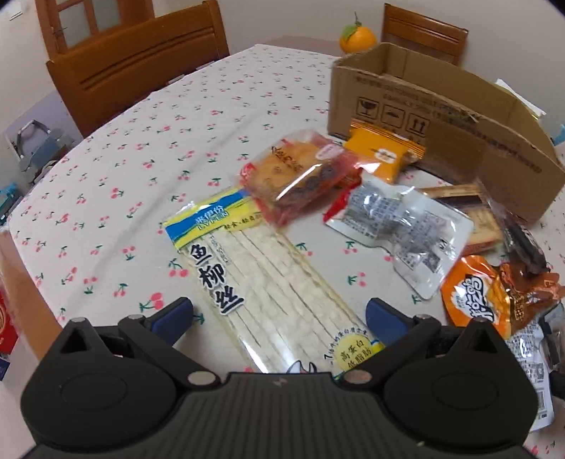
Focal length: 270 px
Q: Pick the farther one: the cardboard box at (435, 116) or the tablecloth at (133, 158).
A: the tablecloth
